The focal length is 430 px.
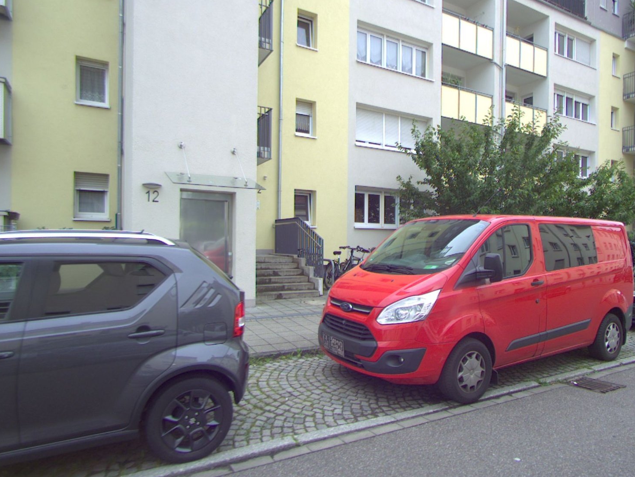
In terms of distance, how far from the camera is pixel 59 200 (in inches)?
424

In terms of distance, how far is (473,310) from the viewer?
430 centimetres

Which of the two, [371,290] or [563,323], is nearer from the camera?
[371,290]

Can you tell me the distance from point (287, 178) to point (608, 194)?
1118cm

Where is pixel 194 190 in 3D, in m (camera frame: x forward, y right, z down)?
(8.46, -2.38, -0.90)

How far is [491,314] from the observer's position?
14.6ft

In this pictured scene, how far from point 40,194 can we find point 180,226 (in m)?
4.56

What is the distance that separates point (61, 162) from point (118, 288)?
9.47 metres

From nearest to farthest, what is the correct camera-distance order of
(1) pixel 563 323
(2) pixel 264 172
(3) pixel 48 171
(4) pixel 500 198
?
(1) pixel 563 323 < (3) pixel 48 171 < (4) pixel 500 198 < (2) pixel 264 172

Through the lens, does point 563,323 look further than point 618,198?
No

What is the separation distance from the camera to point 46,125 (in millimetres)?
10630

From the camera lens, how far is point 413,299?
418cm

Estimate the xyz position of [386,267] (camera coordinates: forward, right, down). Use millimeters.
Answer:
(4577, 752, 298)

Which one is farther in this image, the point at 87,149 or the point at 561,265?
the point at 87,149

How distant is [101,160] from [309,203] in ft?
19.8

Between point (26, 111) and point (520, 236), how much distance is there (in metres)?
11.1

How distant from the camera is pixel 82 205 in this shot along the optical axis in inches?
445

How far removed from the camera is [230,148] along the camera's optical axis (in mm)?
8518

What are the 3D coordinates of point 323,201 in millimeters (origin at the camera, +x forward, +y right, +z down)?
(14080, 232, -1177)

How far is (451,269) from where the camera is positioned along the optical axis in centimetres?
431

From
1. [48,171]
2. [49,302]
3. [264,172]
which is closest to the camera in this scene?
[49,302]

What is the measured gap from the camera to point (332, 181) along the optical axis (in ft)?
46.7

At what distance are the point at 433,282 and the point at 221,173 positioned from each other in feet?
18.0
